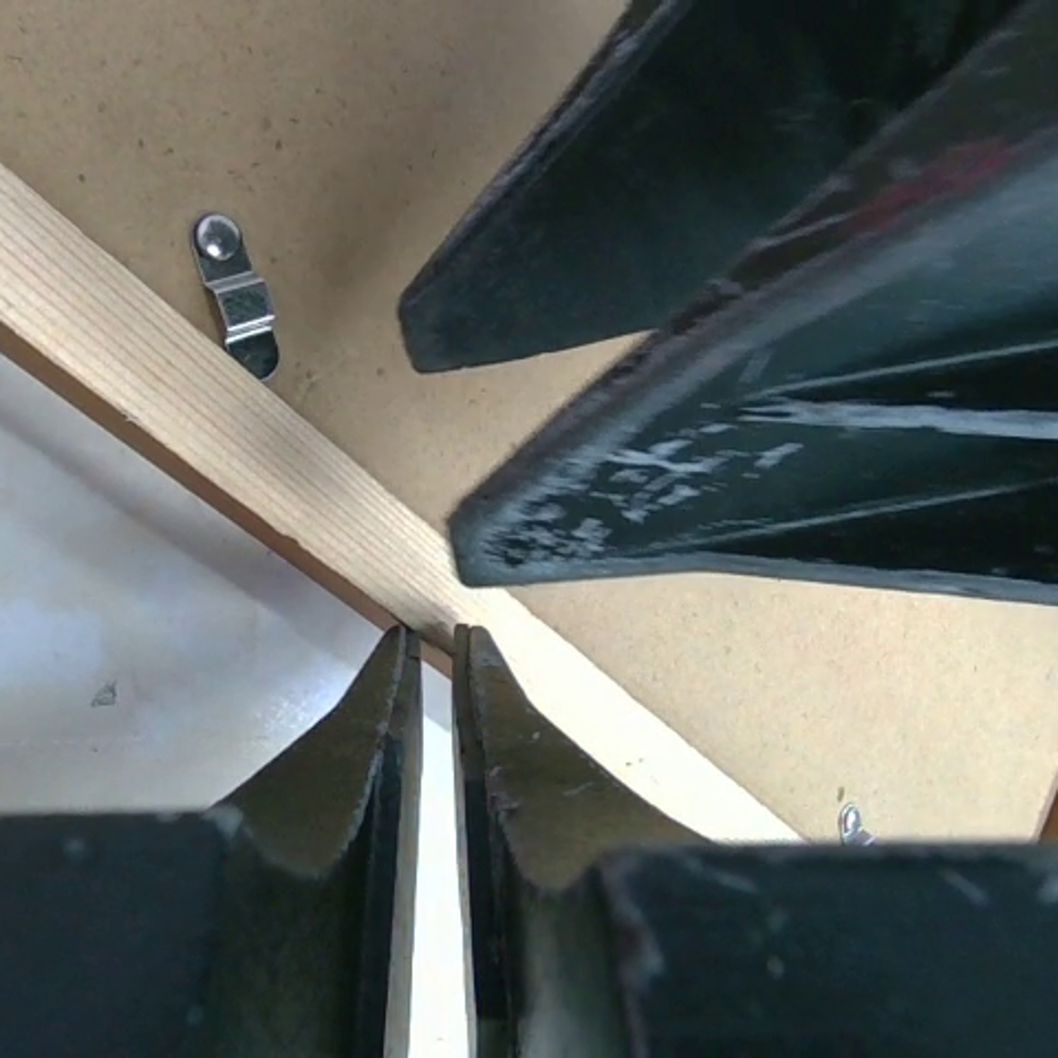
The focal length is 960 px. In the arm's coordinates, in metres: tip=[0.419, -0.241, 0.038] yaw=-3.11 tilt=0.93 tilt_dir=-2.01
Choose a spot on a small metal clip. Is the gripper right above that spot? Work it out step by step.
Small metal clip: pixel (243, 298)
Spot straight below the gripper: (436, 652)
Gap right in the image ~ -0.030 m
Gap up in the image ~ 0.052 m
Image right, in the arm's axes = (cos(yaw), sin(yaw)) = (cos(-3.11), sin(-3.11)) = (-1.000, -0.032)
Image up, in the arm's axes = (-sin(yaw), cos(yaw)) = (0.032, -1.000)
Move = gap right * image right + gap up * image up = -0.030 * (-1.000, -0.032) + 0.052 * (0.032, -1.000) = (0.032, -0.051) m
Goal = tip + move = (0.419, -0.241) + (0.032, -0.051) = (0.451, -0.292) m
Length of the move = sqrt(0.032**2 + (-0.051)**2) = 0.060 m
Lined up (within 0.02 m)? 0.060 >= 0.02, so no
